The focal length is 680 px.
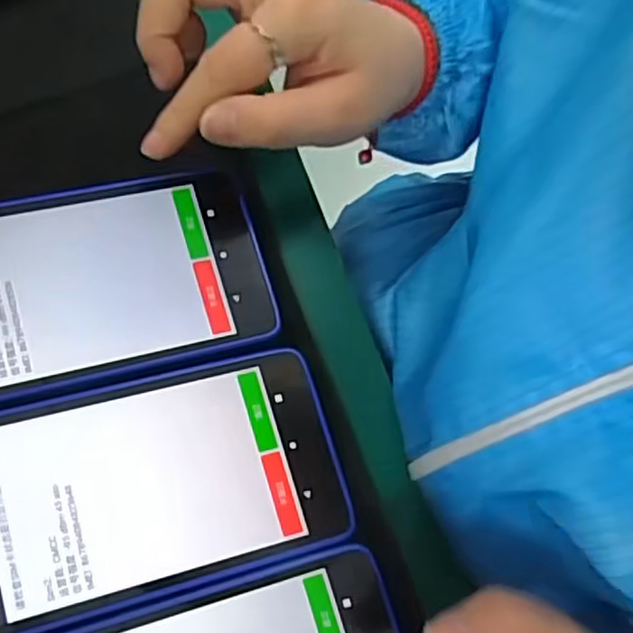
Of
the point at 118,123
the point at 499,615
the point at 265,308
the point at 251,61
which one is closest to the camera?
the point at 499,615

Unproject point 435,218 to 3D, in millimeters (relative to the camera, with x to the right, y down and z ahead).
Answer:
(63, -53, 403)

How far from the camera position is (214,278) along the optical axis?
0.284 m

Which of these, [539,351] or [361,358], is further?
[361,358]

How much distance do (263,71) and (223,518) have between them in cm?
16.6

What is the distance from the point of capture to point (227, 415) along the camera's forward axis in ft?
0.871

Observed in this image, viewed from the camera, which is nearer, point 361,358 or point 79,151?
point 361,358

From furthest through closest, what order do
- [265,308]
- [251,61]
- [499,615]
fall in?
[265,308] > [251,61] > [499,615]

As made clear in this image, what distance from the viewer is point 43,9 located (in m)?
0.324

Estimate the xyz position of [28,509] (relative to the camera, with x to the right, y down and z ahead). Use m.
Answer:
(-0.104, 0.070, 0.229)

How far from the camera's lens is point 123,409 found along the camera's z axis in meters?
0.253

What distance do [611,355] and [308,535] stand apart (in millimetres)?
121

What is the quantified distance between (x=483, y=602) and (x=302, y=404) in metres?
0.096

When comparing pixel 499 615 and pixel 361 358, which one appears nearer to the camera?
pixel 499 615

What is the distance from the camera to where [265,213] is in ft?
1.057

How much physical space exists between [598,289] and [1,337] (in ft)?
0.681

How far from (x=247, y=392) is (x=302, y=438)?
0.028m

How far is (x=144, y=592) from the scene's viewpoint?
232 mm

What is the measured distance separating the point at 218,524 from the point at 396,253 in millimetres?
190

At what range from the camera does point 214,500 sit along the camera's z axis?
25.4cm

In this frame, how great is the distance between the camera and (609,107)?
22.3cm

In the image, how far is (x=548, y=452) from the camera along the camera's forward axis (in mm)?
245

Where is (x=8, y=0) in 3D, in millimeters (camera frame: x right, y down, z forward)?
(-148, -151, 319)
